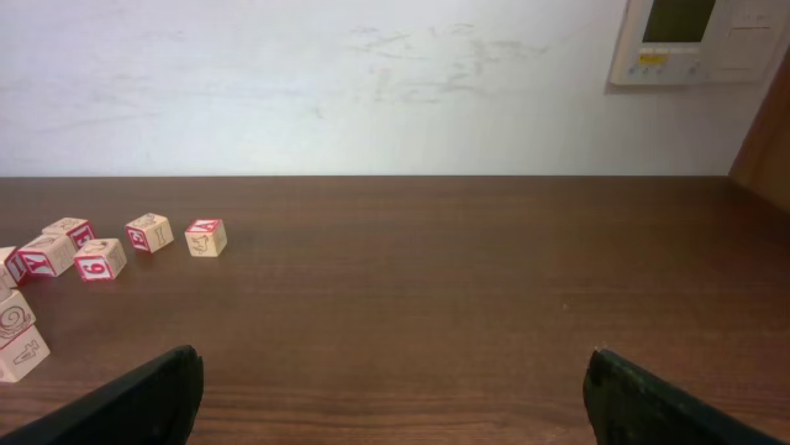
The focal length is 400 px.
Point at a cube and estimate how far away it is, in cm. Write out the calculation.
Location: (149, 233)
Edges: (130, 242), (168, 224)
Size in pixels = √((168 − 130)² + (242 − 224)²) = 42 px
Real size ≈ 4.4 cm
Distance from the camera = focal length × real size ÷ size in pixels = 400 × 4.4 ÷ 42 = 41.9 cm
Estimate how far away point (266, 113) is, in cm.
58.0
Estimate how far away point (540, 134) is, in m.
0.604
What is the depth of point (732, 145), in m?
0.619
